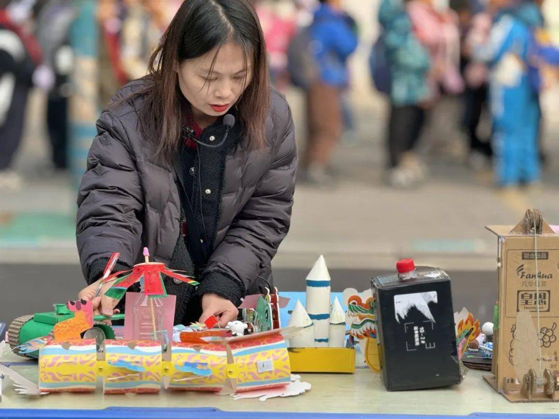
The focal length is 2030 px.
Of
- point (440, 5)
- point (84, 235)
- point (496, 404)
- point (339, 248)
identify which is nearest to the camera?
point (496, 404)

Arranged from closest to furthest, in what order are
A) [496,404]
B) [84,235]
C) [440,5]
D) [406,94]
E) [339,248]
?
[496,404]
[84,235]
[339,248]
[406,94]
[440,5]

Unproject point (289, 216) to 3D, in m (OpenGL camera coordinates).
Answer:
(0.03, -0.02, -6.74)

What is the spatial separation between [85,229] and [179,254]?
0.42 metres

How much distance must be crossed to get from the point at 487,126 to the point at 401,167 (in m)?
4.49

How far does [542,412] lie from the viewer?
492cm

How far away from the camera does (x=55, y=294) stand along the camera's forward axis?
1299 cm

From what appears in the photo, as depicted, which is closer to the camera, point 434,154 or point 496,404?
point 496,404

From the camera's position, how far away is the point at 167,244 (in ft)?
20.3

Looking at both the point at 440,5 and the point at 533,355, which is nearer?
the point at 533,355

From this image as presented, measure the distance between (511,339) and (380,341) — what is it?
333mm

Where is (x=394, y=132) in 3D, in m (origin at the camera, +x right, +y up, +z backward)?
(1.11, 0.74, -19.64)

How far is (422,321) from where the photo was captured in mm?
5117

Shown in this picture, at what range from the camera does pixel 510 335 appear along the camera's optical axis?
202 inches

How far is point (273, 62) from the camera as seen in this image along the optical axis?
786 inches

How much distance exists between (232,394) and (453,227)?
11567 mm

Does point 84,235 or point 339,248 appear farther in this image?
point 339,248

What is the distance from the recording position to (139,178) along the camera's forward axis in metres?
6.05

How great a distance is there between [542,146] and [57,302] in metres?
12.0

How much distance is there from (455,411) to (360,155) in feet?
65.9

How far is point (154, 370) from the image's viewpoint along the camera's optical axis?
16.6ft

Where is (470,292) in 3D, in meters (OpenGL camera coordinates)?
(1.24, -0.54, -13.12)

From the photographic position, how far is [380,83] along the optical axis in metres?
19.9
